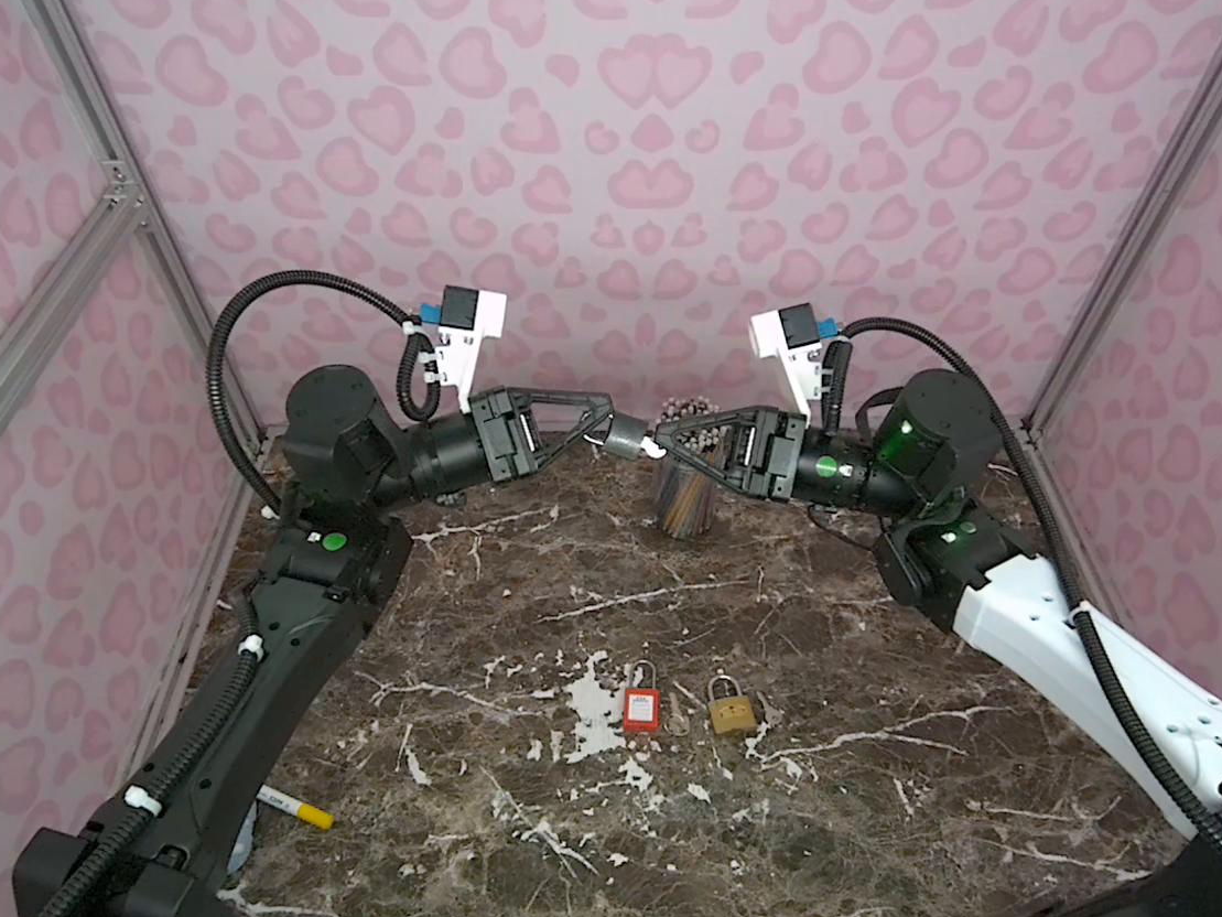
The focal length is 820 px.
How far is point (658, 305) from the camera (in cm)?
110.7
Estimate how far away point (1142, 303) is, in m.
1.042
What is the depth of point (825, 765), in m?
0.901
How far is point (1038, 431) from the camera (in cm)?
124.8
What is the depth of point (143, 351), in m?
1.007
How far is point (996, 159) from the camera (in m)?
0.961
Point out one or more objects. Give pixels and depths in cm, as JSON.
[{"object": "brass padlock", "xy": [732, 712], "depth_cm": 92.9}, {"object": "red safety padlock", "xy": [644, 710], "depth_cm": 92.6}]
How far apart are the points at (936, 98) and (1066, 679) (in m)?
0.692
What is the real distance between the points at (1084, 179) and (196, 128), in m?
1.029
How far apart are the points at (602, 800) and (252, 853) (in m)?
0.361
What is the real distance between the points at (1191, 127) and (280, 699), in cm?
107.1
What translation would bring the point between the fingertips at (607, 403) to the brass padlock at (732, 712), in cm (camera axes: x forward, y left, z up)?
30.4, -14.2, -31.3
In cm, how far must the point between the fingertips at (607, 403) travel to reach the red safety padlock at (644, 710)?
43.4
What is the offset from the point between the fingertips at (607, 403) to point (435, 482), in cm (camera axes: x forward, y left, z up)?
-3.4, 12.3, -6.0
